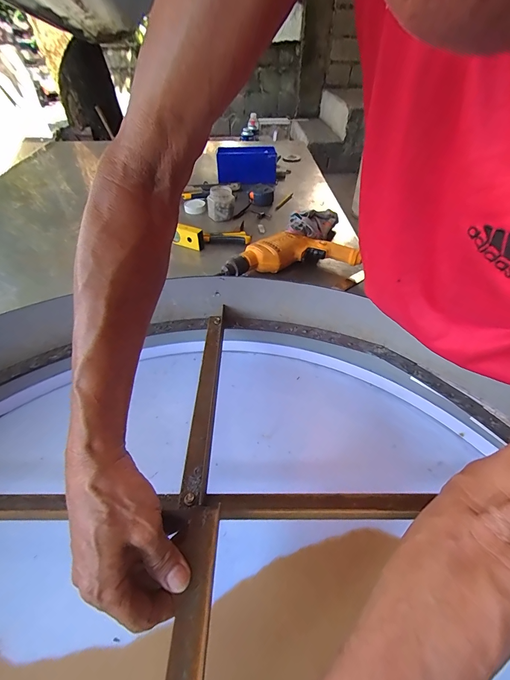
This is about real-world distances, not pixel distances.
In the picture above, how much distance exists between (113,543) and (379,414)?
0.387 metres

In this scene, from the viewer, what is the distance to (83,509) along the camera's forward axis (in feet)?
0.715

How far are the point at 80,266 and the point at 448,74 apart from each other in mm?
265

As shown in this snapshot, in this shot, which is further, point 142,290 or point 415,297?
point 415,297

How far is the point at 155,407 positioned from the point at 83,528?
26.3cm

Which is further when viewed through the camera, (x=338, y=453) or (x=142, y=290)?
(x=338, y=453)

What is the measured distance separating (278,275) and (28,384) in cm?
52.8

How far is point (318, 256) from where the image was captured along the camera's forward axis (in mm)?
760

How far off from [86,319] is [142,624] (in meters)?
0.221

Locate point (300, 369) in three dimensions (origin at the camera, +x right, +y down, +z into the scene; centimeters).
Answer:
(7.7, 5.0, 53.3)

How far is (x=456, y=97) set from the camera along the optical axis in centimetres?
17.0

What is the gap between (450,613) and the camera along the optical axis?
20.3cm

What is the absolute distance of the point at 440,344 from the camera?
35.5 cm

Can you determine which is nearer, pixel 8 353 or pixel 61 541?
pixel 61 541

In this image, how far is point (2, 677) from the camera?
28.5 cm

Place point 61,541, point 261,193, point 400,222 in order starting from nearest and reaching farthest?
point 400,222, point 61,541, point 261,193

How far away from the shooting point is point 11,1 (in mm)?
1384

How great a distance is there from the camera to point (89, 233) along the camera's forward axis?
247mm

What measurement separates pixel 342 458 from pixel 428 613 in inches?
8.80

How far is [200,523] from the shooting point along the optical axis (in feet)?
0.906

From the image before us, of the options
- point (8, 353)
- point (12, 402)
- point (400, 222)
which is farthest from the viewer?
point (12, 402)

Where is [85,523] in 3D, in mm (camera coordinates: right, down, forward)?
(-115, 124, 216)

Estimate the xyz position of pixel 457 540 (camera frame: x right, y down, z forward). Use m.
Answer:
(0.143, 0.142, 0.225)
